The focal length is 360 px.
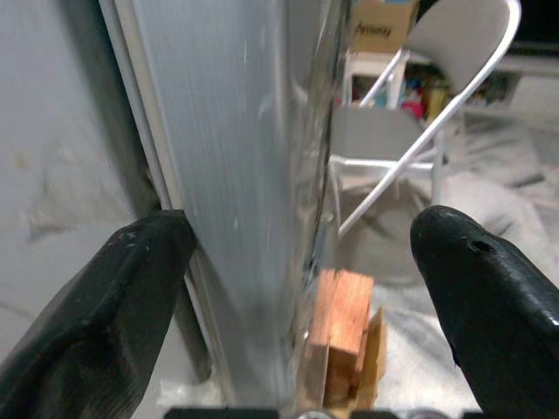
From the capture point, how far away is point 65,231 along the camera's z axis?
3.88 inches

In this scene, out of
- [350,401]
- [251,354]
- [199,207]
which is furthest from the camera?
[350,401]

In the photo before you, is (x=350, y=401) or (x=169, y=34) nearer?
(x=169, y=34)

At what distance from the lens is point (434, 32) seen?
89.6cm

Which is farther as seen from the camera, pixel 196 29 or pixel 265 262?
pixel 265 262

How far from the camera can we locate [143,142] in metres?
0.086

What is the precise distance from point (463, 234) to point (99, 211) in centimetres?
9.1

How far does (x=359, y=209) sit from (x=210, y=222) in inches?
32.33

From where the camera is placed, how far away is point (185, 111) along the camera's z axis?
75 mm

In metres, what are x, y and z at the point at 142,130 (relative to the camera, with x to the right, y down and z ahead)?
(-0.032, -0.018, 0.083)

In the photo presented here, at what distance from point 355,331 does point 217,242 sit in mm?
690

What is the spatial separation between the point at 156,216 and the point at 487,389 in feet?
0.268

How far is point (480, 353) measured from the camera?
71 millimetres

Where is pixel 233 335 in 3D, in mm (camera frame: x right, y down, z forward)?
(-16, 44, 120)

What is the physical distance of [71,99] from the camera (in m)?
0.075

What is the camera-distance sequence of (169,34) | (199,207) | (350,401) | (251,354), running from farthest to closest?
(350,401) → (251,354) → (199,207) → (169,34)

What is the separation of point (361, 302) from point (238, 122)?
2.481 feet

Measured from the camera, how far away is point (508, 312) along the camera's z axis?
6.3cm

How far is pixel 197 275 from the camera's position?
0.106m

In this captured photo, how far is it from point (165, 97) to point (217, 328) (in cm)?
7.9

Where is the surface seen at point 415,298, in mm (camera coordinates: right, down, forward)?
(370, 253, 980)

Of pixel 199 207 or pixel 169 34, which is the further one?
pixel 199 207

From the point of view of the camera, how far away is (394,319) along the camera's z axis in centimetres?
93.2
